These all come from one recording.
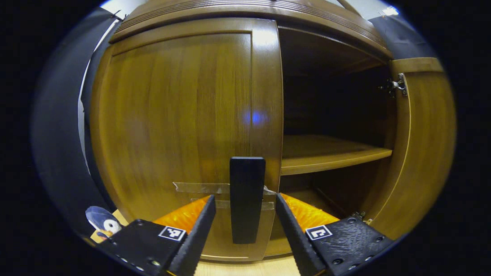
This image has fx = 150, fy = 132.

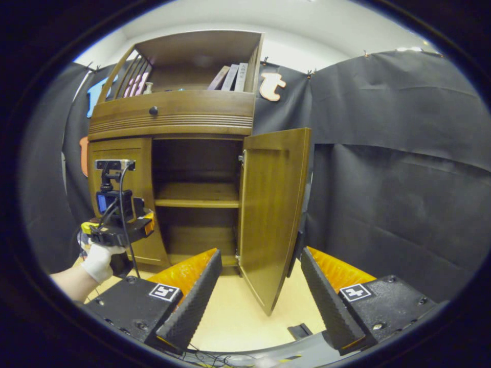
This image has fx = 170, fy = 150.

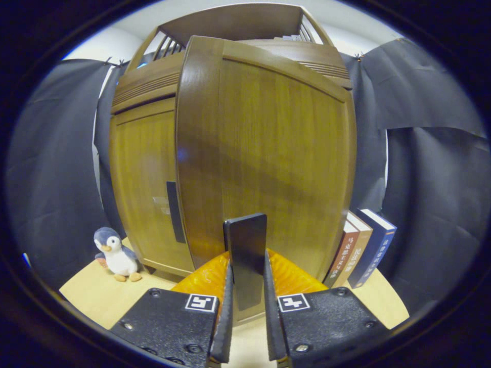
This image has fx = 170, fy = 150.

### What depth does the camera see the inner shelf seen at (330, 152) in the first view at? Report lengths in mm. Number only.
203

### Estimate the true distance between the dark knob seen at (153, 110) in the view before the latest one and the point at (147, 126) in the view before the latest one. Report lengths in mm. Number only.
55

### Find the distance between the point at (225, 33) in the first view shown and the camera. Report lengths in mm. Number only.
123

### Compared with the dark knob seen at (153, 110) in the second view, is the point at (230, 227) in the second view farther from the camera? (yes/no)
Yes

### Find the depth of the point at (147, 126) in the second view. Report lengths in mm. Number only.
381

